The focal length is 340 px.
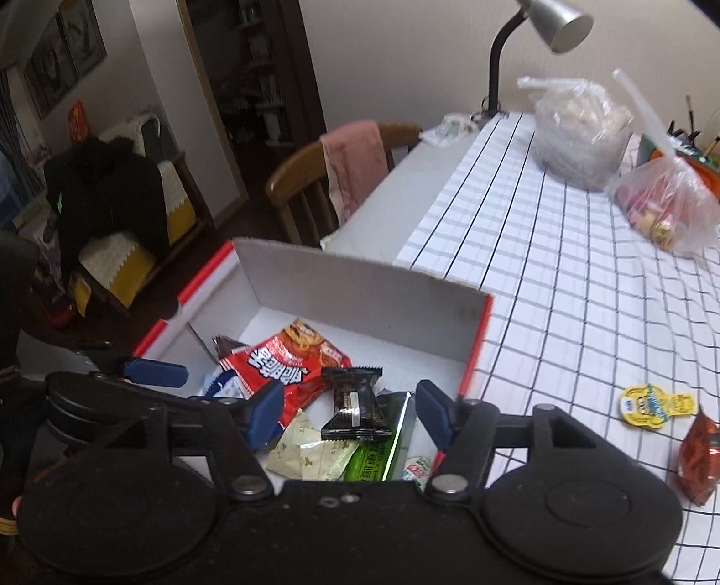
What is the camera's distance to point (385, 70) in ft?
2.955

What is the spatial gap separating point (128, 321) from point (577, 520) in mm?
1864

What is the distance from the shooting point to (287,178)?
0.673 metres

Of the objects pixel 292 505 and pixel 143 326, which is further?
pixel 143 326

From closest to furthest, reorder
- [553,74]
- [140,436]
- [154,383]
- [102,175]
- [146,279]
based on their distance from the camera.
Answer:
[140,436], [154,383], [553,74], [102,175], [146,279]

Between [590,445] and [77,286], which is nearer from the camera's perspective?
[590,445]

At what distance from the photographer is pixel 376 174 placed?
2.607 ft

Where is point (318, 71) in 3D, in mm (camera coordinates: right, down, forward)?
(-140, -773, 998)

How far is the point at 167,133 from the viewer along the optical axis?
1.477 metres

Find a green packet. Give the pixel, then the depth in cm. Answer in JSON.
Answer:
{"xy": [377, 457], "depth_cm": 24.7}

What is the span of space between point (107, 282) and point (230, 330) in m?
1.395

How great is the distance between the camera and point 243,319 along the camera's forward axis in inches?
15.55

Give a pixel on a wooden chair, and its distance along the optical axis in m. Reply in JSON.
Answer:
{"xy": [308, 180], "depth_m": 0.729}

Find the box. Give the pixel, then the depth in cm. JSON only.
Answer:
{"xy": [358, 294], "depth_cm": 32.6}

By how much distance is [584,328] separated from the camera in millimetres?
333

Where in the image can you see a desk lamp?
[554, 20]

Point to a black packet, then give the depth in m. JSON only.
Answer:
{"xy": [354, 403], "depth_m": 0.263}

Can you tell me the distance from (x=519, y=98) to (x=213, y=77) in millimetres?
3083

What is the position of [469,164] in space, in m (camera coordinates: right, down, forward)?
(0.212, -0.249, 0.603)

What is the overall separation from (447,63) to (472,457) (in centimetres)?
103.9

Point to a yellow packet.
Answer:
(655, 404)

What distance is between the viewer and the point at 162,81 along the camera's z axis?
51.67 inches

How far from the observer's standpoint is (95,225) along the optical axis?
1.129m
